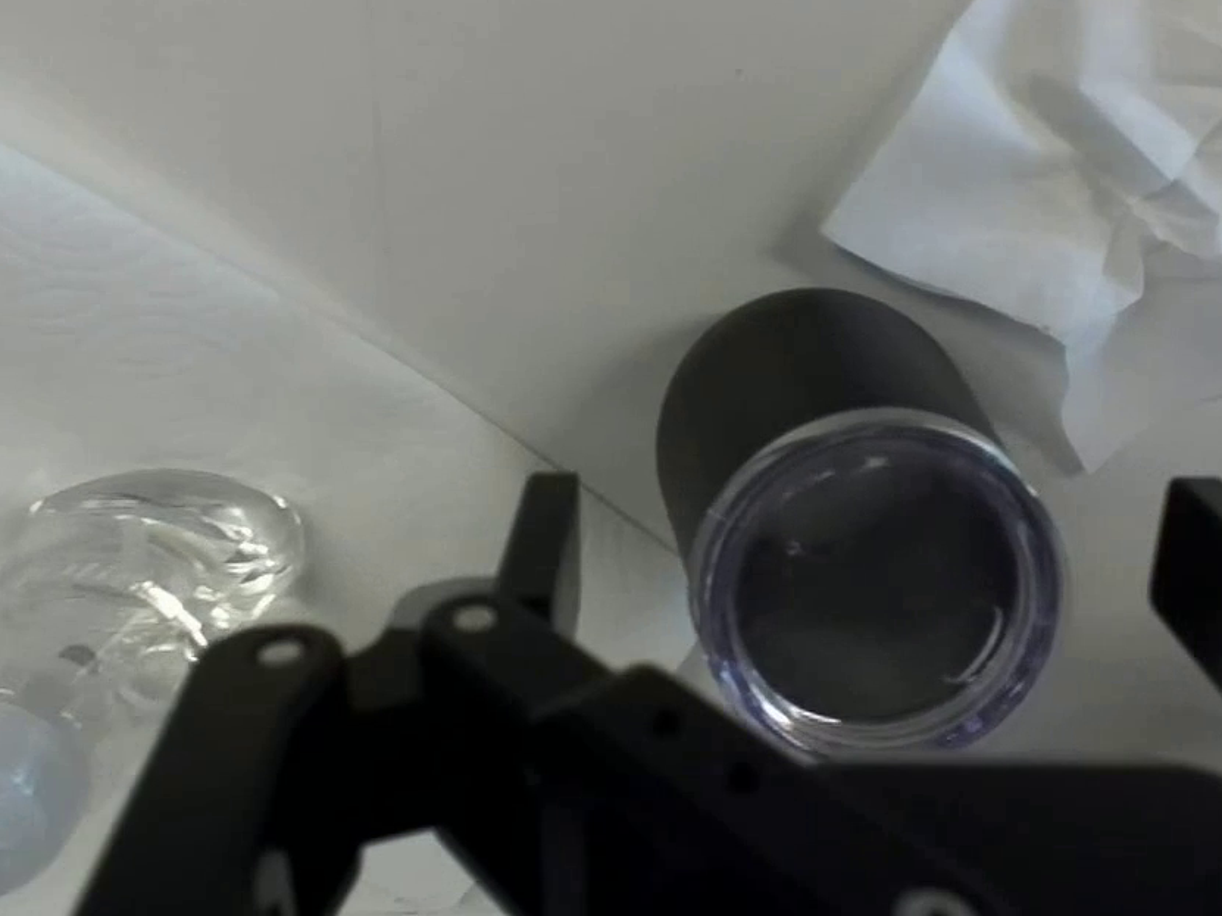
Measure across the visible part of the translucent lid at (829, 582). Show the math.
True size: about 8.1 cm
Edges: (693, 591), (1059, 569)
Size in pixels = sqrt((1059 - 693)^2 + (591 - 569)^2) = 367 px
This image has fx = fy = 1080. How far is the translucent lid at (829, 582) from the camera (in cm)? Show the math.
Depth = focal length * true size / size in pixels = 1080 * 8.1 / 367 = 23.8 cm
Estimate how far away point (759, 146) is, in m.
0.313
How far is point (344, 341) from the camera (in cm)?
32.5
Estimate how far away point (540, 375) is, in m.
0.336
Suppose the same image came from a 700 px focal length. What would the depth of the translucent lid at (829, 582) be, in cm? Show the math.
Depth = focal length * true size / size in pixels = 700 * 8.1 / 367 = 15.4 cm
